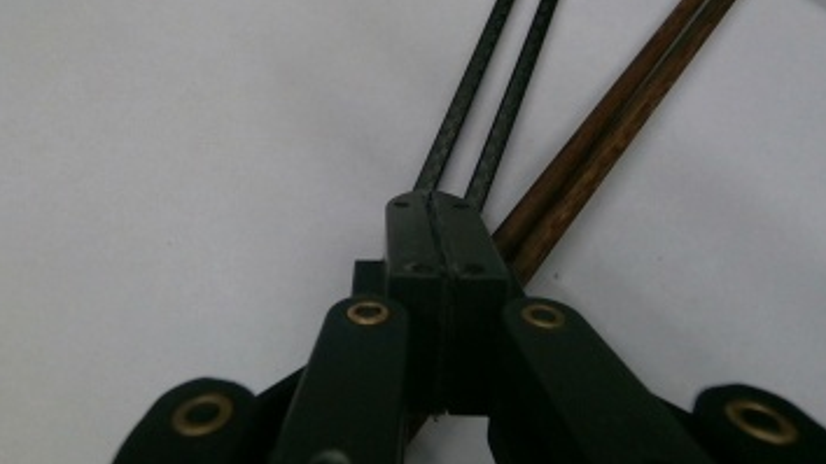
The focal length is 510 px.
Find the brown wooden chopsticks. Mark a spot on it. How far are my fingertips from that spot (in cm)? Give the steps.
Where the fingertips would meet: pixel (415, 223), depth ~ 11.2 cm
Brown wooden chopsticks: pixel (640, 89), depth ~ 13.2 cm
Ahead = object depth - fingertip depth = 13.2 - 11.2 = 2.0 cm
Right of the fingertips ~ 6.1 cm
Down from the fingertips ~ -3.4 cm
Distance = sqrt(ahead**2 + right**2 + down**2) = sqrt(2.0**2 + 6.1**2 + (-3.4)**2) = 7.3 cm
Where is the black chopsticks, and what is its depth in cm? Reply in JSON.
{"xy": [481, 57], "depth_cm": 13.6}
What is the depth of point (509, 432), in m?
0.065
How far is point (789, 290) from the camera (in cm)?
11.2
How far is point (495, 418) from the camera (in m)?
0.071
